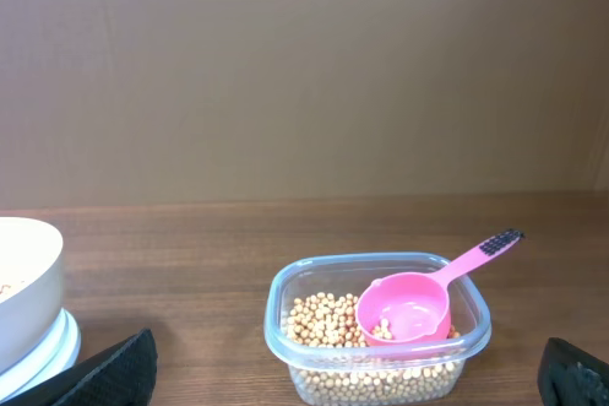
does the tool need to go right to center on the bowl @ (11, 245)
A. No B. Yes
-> A.
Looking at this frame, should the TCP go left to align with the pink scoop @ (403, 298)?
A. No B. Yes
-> A.
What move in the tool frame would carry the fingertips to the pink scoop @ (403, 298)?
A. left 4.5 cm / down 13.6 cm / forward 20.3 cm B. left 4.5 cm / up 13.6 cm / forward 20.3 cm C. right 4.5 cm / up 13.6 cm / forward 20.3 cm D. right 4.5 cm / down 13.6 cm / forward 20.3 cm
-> D.
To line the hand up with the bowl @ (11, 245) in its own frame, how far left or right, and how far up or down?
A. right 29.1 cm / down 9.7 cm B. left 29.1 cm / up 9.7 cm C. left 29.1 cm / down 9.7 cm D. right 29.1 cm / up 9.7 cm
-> C.
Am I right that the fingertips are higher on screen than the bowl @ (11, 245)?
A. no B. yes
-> A.
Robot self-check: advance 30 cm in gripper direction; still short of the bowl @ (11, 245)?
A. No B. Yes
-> A.
